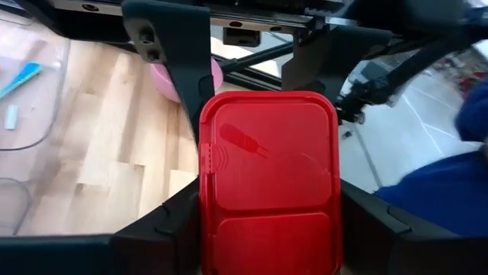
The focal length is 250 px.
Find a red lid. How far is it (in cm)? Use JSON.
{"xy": [270, 182], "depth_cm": 7.9}
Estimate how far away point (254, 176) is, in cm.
7.9
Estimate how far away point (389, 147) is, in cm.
277.5
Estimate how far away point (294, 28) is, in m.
0.122
